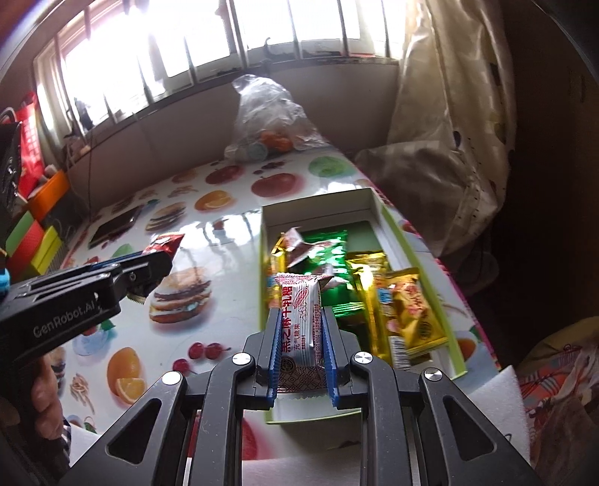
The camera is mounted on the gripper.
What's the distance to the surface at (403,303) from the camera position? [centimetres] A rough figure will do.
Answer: 17 centimetres
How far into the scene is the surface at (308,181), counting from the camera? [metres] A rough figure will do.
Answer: 0.39 metres
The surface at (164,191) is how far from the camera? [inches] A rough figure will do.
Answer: 19 inches
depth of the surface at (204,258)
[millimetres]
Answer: 293 millimetres
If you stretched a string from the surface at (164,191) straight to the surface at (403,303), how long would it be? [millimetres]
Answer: 549 millimetres
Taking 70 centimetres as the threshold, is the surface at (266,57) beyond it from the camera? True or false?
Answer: false
